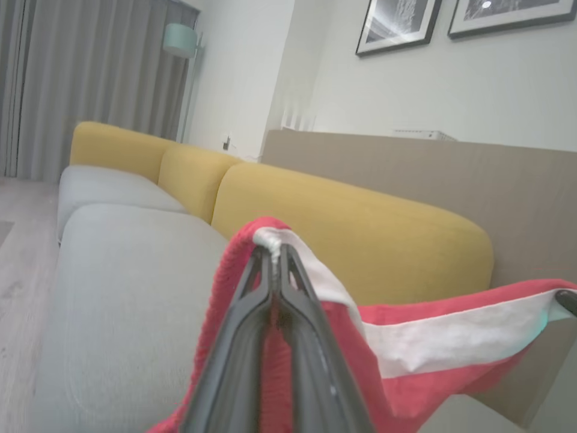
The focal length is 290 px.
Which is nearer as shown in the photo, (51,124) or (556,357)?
(556,357)

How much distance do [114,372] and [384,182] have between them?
99.3 cm

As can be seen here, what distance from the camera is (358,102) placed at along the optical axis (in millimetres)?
1582

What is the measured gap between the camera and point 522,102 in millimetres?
1005

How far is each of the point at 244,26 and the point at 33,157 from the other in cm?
227.0

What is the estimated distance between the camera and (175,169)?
2051 millimetres

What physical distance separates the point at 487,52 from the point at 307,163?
808mm

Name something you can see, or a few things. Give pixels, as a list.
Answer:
- garment (429, 337)

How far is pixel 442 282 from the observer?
623 mm

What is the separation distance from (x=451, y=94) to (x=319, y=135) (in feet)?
1.822

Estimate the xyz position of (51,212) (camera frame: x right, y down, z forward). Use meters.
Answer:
(-1.637, -0.030, 1.919)

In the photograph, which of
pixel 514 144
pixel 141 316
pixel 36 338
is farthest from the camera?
pixel 514 144

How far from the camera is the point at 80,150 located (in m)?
2.186

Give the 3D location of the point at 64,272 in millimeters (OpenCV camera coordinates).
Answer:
(-546, 136, 671)

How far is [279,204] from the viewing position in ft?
3.441

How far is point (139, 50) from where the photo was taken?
2925 mm

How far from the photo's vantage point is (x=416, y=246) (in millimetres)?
649

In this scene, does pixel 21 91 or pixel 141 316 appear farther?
pixel 21 91
